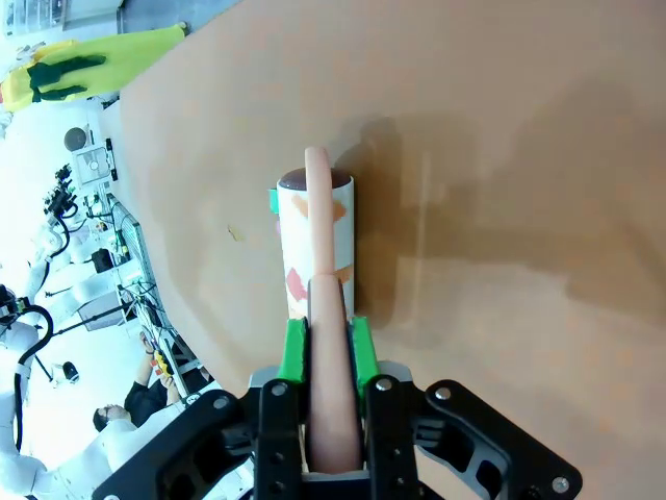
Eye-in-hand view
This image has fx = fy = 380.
In the real scene, the spot at column 59, row 33 and the spot at column 201, row 415 are separated by 617.5cm, point to point.
The depth of the spot at column 201, row 415 is 12.2cm.
In the comparison between the spot at column 618, row 227 and the spot at column 59, row 33, the closer to the camera is the spot at column 618, row 227.
From the camera's viewpoint, the farther of the spot at column 605, row 239 and the spot at column 393, row 355 is the spot at column 393, row 355.
